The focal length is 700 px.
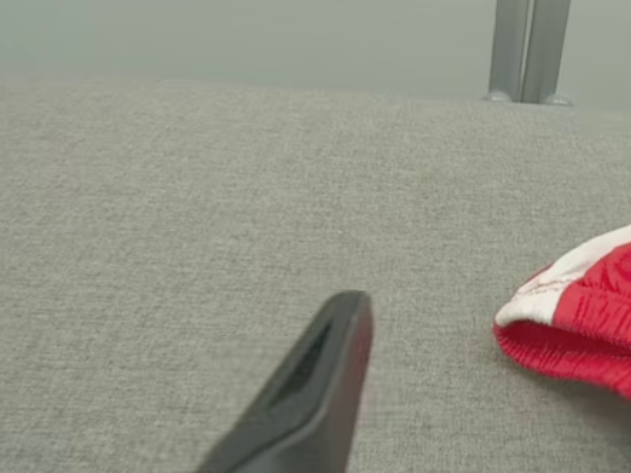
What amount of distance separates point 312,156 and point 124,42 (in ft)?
1.595

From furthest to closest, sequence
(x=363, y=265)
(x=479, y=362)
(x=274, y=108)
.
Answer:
(x=274, y=108) > (x=363, y=265) > (x=479, y=362)

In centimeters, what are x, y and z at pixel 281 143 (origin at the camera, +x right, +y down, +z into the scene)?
(-1.5, -4.7, 36.9)

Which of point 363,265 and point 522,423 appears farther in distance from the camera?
point 363,265

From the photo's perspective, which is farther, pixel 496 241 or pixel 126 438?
pixel 496 241

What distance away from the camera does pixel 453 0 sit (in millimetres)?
697

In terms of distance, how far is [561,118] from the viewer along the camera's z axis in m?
0.397

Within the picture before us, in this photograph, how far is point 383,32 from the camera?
72.8 centimetres

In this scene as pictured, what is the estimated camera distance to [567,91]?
729 mm

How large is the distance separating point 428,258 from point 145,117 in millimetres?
195

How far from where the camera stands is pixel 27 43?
0.792 m

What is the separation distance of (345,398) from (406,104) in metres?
0.348

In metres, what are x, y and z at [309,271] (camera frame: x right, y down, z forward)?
(-0.001, 0.013, 0.275)

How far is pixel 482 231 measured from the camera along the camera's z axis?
0.289 meters

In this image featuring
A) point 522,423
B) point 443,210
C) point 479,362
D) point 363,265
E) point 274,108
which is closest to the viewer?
point 522,423

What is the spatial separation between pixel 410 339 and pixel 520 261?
0.063 metres

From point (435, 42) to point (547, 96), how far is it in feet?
0.449

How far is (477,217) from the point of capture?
11.73 inches

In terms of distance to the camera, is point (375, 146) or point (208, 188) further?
point (375, 146)

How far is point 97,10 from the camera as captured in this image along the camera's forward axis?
0.762m

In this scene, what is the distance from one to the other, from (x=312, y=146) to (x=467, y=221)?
0.102 metres

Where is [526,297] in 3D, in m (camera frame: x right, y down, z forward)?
(0.068, 0.019, 0.217)

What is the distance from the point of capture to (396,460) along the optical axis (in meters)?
0.201
